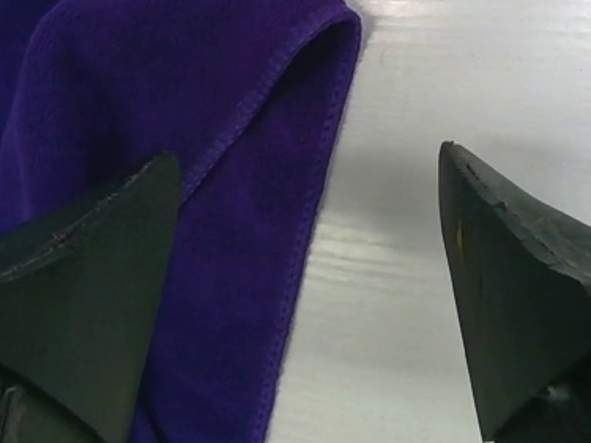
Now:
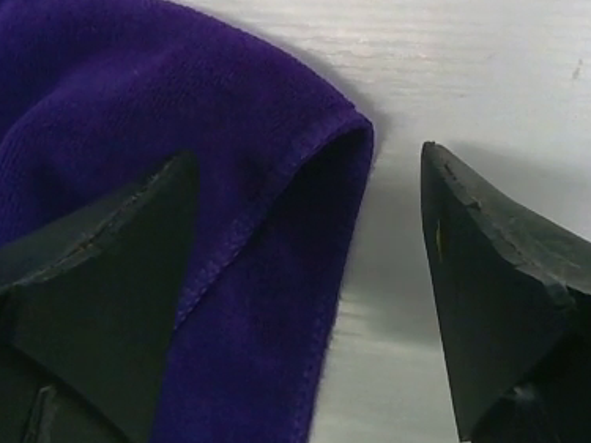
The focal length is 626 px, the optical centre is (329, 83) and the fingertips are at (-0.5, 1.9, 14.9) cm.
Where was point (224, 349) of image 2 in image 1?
[228, 217]
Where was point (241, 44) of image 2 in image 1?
out of view
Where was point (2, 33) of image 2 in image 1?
out of view
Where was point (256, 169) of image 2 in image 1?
[258, 55]
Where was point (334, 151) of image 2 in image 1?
[327, 38]
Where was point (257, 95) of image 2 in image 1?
out of view
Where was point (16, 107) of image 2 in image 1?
[45, 4]
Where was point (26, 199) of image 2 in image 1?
[57, 82]
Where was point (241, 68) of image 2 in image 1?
out of view
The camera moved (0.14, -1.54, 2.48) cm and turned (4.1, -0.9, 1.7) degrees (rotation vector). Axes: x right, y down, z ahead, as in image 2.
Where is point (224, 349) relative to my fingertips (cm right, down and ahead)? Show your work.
Same point in image 1: (228, 217)
Lens distortion: small
Corrected for the turn = (228, 217) rotated by (-4.1, 0.9, -1.7) degrees = (241, 267)
Disparity in y = 267 - 349 = -82 px
Pixels from centre = 267 - 83 = 184 px
Depth = (focal length × move down - pixels from centre × move ahead) / disparity = (626 × (-1.54) - 184 × 2.48) / (-82) = (-964.04 - 456.32) / (-82) = -1420.36 / (-82) = 17.3 cm
Right of the camera = (x - centre x) × depth / focal length = (224 - 329) × 17.3 / 626 = -2.9 cm
Down from the camera = (y - centre y) × depth / focal length = (349 - 83) × 17.3 / 626 = 7.4 cm
From the fingertips = (right, down, depth) - fingertips = (-2.9, 7.4, 17.3) - (-0.5, 1.9, 14.9) = (-2.4, 5.5, 2.4) cm
Between the fingers? no
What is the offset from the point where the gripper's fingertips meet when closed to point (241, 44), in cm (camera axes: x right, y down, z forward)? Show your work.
Same point in image 1: out of view, so can't triangulate
Estimated depth ≈ 16.0 cm
Right of the camera = (x - centre x) × depth / focal length = (241 - 329) × 16.0 / 626 = -2.2 cm
Down from the camera = (y - centre y) × depth / focal length = (44 - 83) × 16.0 / 626 = -1.0 cm
From the fingertips = (right, down, depth) - fingertips = (-2.2, -1.0, 16.0) - (-0.5, 1.9, 14.9) = (-1.7, -2.9, 1.1) cm
Between the fingers? no
